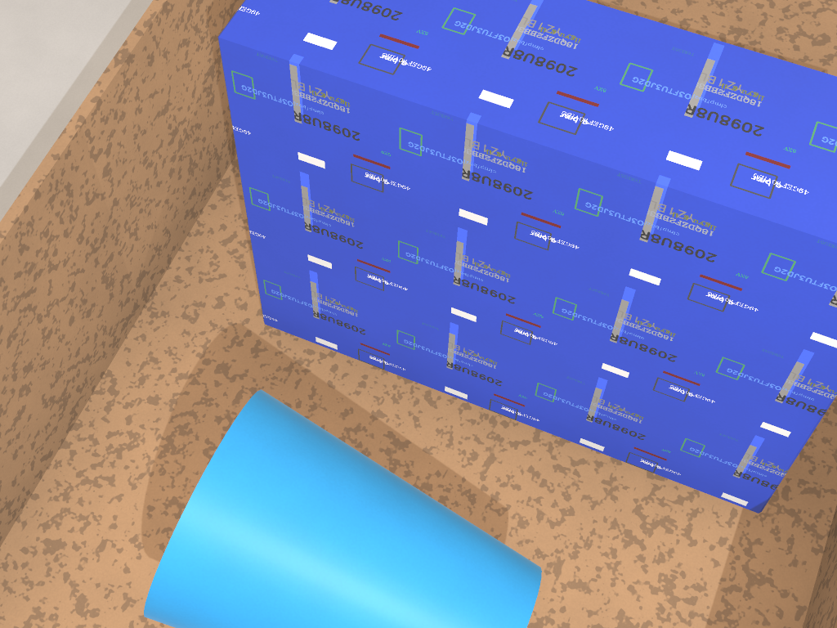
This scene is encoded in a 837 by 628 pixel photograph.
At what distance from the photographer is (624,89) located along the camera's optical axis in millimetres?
352

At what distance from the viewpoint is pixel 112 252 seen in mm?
462

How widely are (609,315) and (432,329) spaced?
78 mm

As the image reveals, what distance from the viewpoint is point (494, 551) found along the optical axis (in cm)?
38.3

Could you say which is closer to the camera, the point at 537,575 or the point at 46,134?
the point at 537,575

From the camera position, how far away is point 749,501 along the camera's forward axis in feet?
1.48

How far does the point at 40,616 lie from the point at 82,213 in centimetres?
15.2

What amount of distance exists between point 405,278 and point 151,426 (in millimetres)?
131

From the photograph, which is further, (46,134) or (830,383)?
(46,134)

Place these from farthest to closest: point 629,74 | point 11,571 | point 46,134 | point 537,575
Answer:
point 46,134
point 11,571
point 537,575
point 629,74

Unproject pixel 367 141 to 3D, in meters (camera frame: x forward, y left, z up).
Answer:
(0.371, 0.016, 0.054)

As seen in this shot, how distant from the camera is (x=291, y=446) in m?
0.37

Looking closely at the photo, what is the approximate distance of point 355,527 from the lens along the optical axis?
1.198 feet

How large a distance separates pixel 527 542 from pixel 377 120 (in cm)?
18.3

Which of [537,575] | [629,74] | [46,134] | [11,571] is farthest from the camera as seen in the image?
[46,134]

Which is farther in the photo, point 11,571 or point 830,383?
point 11,571

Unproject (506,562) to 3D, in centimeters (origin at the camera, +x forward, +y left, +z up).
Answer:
(38.1, -2.8, -7.9)

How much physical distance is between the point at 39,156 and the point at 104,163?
133 millimetres

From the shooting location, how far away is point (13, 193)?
1.769ft

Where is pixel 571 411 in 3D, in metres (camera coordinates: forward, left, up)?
(0.450, -0.058, -0.037)

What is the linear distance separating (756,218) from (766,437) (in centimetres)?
11.1

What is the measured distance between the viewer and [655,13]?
0.49 m

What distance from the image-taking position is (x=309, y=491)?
0.37 metres
